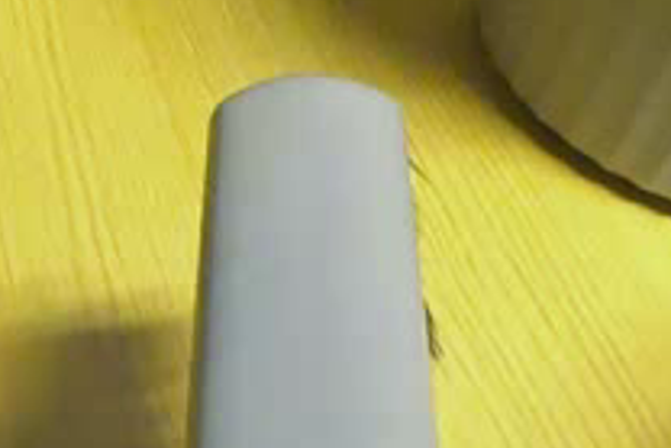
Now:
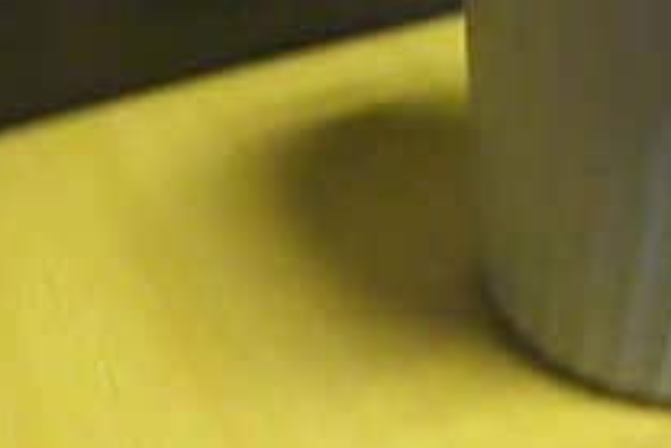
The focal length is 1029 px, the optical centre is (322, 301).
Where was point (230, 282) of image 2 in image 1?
out of view
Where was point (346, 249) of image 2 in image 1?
out of view
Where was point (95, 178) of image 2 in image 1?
out of view
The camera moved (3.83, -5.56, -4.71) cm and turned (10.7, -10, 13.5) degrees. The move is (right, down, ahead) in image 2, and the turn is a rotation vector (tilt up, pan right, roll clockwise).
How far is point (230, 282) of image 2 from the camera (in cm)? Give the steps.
Same point in image 1: out of view, so can't triangulate
Depth by eye ≈ 45.7 cm
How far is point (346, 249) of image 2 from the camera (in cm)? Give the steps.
Same point in image 1: out of view, so can't triangulate
Depth by eye ≈ 47.0 cm
